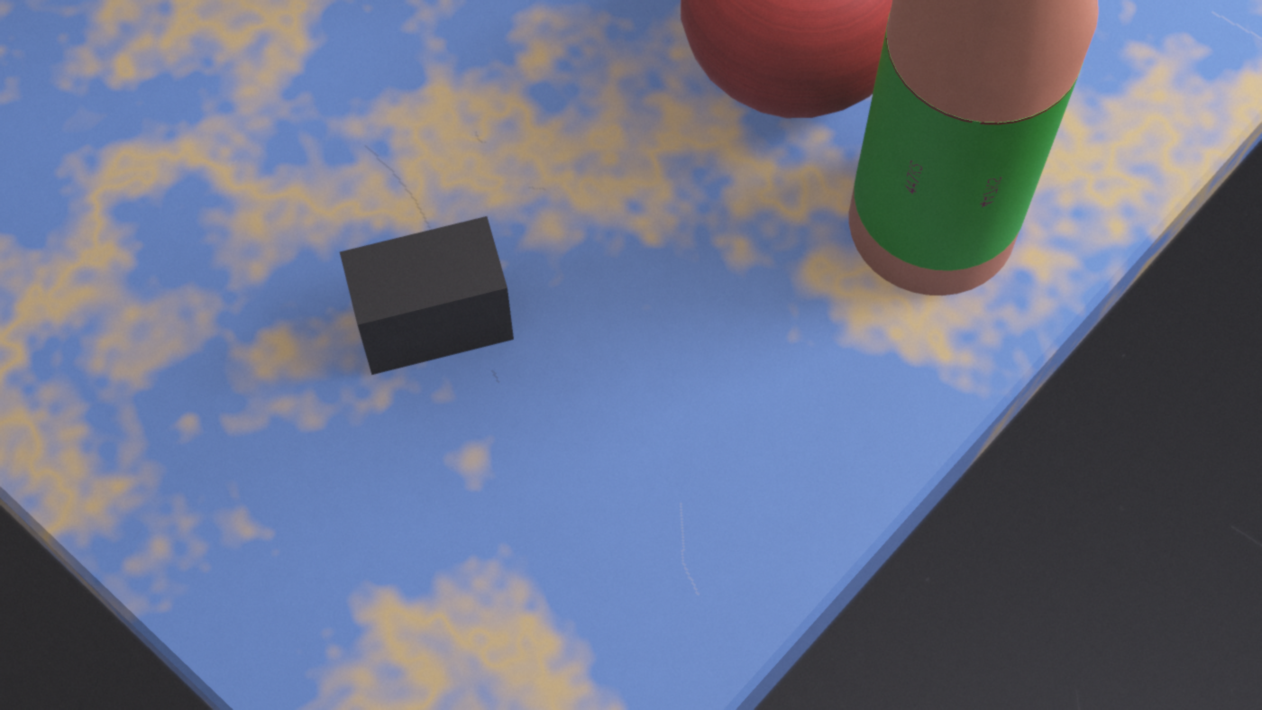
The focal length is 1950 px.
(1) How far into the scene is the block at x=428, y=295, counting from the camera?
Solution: 501 mm.
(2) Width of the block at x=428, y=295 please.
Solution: 39 mm.
